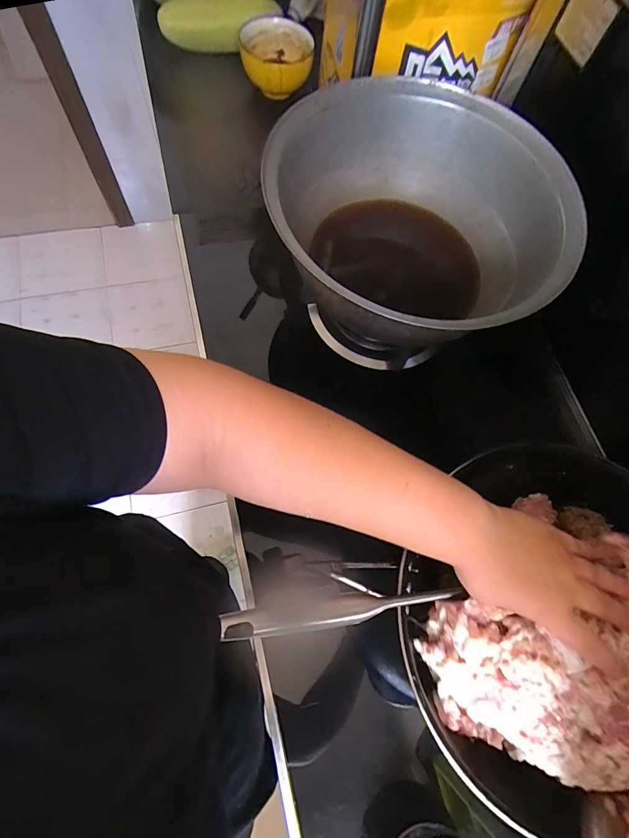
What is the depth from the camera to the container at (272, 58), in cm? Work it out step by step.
Opposite edges: (276, 16), (276, 101)
Actual size parallel to the image plane ~ 15.3 cm
Size in pixels = 101 - 16 = 85 px
Focal length ~ 390 px
Distance from the camera = focal length * actual size / size in pixels = 390 * 15.3 / 85 = 70.2 cm
